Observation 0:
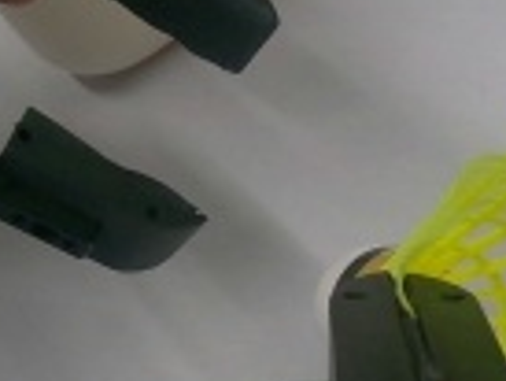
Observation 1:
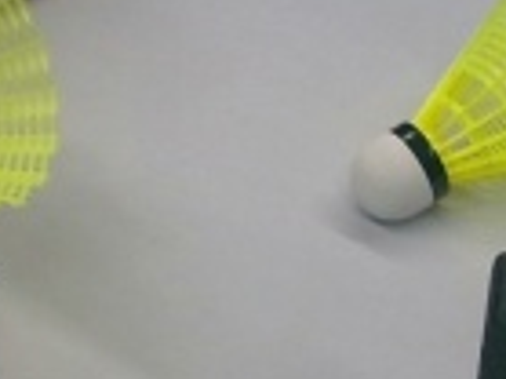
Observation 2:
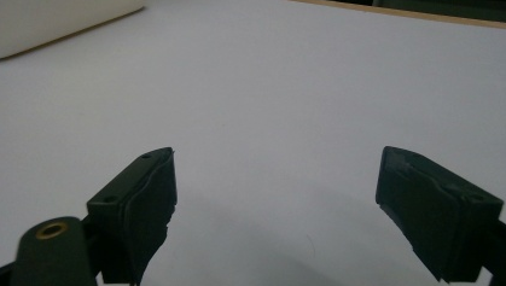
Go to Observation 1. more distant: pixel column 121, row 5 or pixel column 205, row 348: pixel column 121, row 5
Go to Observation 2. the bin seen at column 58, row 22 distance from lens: 32 cm
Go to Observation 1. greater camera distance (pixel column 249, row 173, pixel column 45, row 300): pixel column 249, row 173
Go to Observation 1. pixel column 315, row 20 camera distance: 35 cm
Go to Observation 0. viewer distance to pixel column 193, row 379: 21 cm
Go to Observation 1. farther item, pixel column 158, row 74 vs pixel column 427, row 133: pixel column 158, row 74
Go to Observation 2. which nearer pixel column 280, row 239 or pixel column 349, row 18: pixel column 280, row 239
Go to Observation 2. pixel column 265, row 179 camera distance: 16 cm
